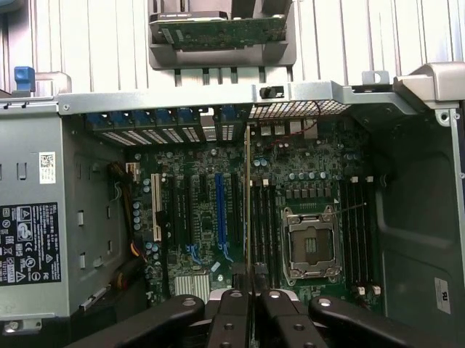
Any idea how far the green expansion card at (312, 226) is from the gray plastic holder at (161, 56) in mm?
The gray plastic holder at (161, 56) lies at a distance from the green expansion card at (312, 226) of about 305 mm.
